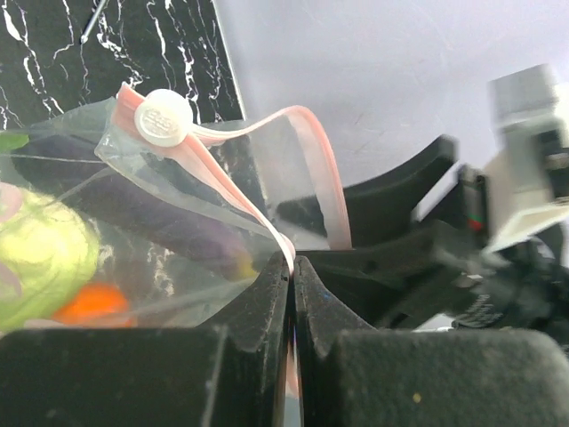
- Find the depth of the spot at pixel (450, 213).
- 0.19 meters
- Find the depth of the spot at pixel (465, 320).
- 0.20 meters
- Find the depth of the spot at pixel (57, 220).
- 0.25 meters
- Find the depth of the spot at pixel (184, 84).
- 0.57 meters
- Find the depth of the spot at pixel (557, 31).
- 0.48 meters
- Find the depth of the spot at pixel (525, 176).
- 0.15 meters
